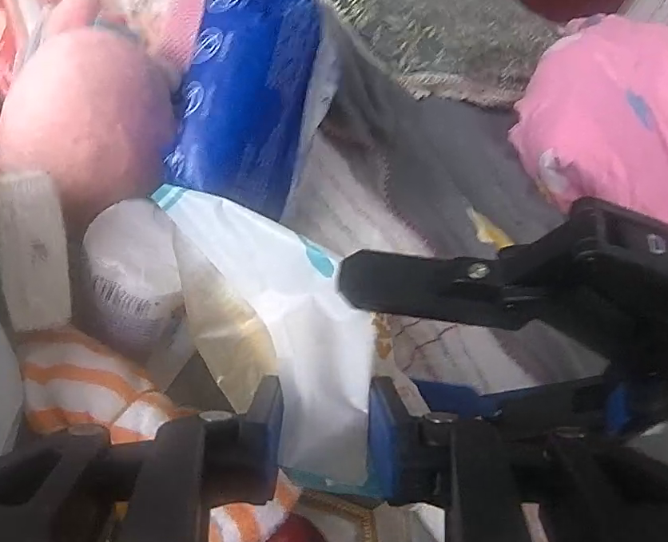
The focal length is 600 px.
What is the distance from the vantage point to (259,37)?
0.233 meters

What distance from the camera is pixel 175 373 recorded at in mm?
231

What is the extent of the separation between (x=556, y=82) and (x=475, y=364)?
0.389 m

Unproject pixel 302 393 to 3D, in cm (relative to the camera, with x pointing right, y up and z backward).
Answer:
(-0.7, -2.9, -14.2)

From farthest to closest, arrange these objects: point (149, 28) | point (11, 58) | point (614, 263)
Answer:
point (149, 28)
point (11, 58)
point (614, 263)

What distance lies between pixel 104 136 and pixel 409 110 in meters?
0.276

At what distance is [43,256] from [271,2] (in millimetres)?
143

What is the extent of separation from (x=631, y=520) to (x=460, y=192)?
0.364 m

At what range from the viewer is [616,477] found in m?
0.081

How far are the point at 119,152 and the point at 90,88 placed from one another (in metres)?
0.031

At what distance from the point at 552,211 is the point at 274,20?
0.344 meters

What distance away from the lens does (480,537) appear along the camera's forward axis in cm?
6.7

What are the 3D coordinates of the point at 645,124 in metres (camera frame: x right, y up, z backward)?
(0.311, 0.143, -0.528)

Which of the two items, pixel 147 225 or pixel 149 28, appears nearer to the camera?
pixel 147 225

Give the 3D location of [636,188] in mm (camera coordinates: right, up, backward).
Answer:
(284, 76, -509)

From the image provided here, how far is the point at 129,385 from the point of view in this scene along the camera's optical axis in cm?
19.6

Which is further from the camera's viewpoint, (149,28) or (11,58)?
(149,28)

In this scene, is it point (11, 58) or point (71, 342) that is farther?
point (11, 58)

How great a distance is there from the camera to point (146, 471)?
0.083 m

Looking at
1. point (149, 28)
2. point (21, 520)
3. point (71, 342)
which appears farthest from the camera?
point (149, 28)

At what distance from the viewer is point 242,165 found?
0.239 m

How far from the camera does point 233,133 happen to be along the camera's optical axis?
234 mm

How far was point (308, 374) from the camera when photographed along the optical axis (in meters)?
0.143
